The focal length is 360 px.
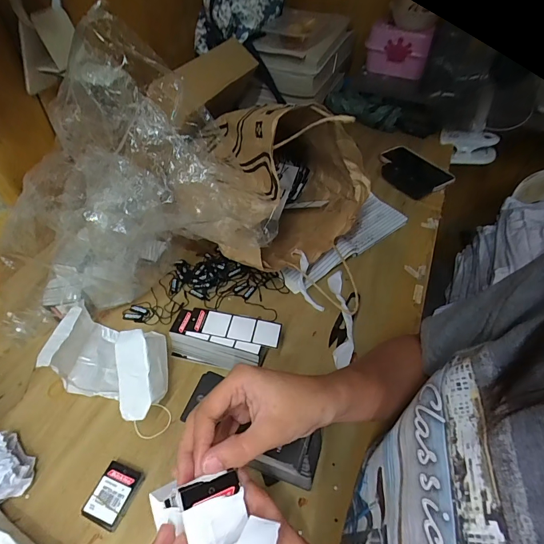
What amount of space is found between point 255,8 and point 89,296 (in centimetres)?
69.8

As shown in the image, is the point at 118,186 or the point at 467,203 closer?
the point at 118,186

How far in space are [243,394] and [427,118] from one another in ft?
2.91

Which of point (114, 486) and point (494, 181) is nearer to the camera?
point (114, 486)

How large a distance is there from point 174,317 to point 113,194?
0.24 metres

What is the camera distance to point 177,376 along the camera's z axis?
46.5 centimetres

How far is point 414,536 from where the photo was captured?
0.735 ft

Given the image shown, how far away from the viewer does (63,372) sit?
431 millimetres

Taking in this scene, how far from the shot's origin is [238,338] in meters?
0.46

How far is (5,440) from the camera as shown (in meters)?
0.38

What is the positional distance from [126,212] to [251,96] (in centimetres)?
64.2

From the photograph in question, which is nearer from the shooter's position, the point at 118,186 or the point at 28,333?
the point at 118,186

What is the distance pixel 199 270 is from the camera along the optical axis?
57.0 centimetres

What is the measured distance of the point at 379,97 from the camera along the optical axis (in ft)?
2.92

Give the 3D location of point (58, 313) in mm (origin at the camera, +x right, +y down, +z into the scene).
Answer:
(-294, 57, 494)

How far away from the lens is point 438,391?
255 mm

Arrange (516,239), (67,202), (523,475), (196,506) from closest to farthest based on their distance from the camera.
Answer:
(523,475) < (196,506) < (67,202) < (516,239)

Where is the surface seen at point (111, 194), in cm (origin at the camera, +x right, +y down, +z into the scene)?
(-14.2, -6.9, 31.7)

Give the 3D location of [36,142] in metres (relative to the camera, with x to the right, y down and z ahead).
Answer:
(-0.349, -0.191, 0.531)

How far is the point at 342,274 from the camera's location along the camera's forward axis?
1.904ft

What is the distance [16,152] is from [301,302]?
46.1 centimetres

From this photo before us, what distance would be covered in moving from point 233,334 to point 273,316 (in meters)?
0.09

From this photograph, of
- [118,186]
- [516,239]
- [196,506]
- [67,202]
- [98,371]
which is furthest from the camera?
[516,239]
